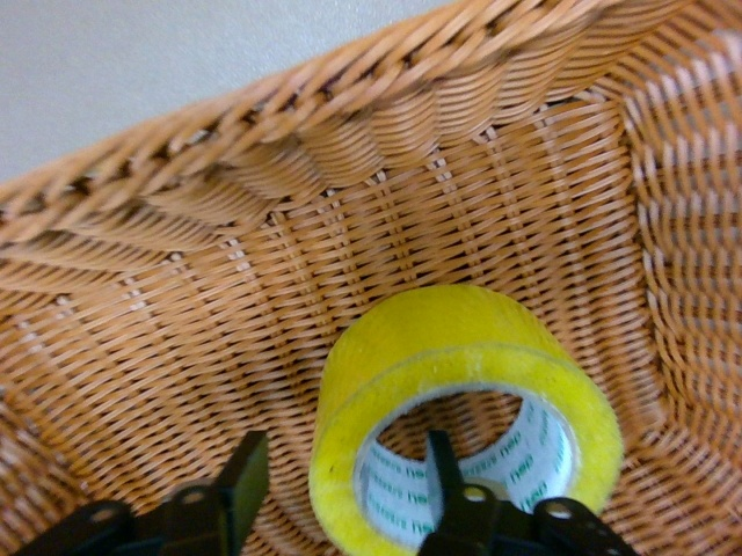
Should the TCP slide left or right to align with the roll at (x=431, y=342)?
Right.

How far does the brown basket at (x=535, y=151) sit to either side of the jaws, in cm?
Right by 7.1 cm.

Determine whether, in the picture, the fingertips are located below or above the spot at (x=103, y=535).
Above.

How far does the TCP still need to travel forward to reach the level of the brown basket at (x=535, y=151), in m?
0.016 m.

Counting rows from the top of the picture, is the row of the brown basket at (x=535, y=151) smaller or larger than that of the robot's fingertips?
Smaller.

